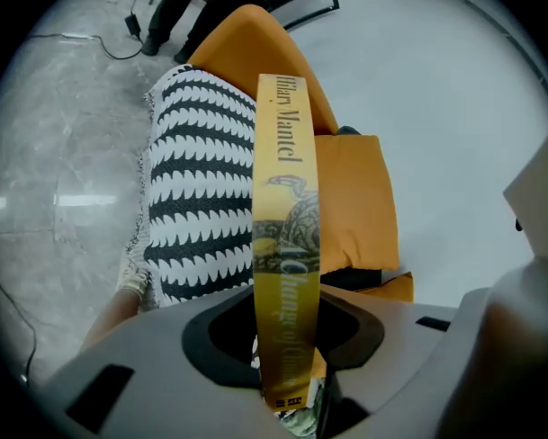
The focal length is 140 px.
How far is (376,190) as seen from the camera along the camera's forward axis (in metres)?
0.36

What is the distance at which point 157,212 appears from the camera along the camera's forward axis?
0.528 ft

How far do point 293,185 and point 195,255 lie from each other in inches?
6.84

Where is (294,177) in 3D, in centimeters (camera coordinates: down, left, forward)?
(-2.5, -1.2, 7.8)

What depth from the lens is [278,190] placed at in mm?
77

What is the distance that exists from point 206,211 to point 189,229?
0.04 meters

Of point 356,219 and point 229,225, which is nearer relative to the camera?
point 229,225

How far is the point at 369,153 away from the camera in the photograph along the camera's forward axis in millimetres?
389

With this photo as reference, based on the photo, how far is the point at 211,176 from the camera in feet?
0.66

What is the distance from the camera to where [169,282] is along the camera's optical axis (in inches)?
6.19

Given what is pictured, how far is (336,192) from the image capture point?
36.3 cm

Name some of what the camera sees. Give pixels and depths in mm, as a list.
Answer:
- book (287, 216): 76 mm

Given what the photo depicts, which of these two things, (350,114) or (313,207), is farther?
(350,114)

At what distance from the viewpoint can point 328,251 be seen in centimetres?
35.4

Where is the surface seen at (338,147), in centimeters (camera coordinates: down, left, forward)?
(-24.1, -21.2, 39.2)

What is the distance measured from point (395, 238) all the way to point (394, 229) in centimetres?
3.1

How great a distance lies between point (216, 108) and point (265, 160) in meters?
0.25

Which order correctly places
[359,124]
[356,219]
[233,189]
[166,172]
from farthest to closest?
[359,124]
[356,219]
[233,189]
[166,172]
